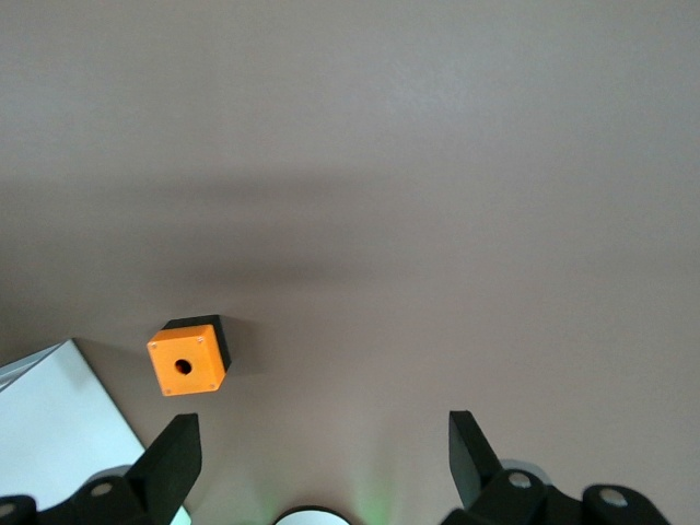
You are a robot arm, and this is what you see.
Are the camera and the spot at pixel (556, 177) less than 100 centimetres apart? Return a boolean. True
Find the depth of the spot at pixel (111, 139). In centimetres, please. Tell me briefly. Somewhere near 49.5 centimetres.
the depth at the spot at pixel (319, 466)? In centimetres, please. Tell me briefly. Estimated at 64.4 centimetres.
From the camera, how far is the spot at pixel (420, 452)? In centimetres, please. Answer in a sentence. I'd say 63.3 centimetres.
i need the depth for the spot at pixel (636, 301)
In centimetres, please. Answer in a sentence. That's 55.3 centimetres.
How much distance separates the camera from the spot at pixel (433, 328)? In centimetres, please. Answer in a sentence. It's 56.8 centimetres away.
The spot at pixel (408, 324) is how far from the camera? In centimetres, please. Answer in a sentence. It's about 56.7 centimetres away.
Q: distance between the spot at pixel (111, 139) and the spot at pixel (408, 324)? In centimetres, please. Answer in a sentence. They're about 43.2 centimetres apart.
